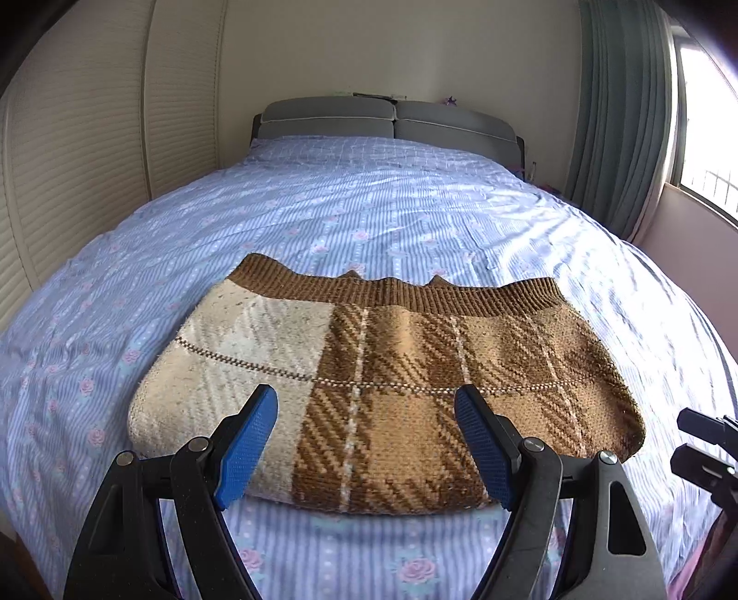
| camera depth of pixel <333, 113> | 1501 mm |
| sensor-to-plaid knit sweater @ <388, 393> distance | 181 mm |
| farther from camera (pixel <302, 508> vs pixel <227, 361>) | pixel <227, 361> |
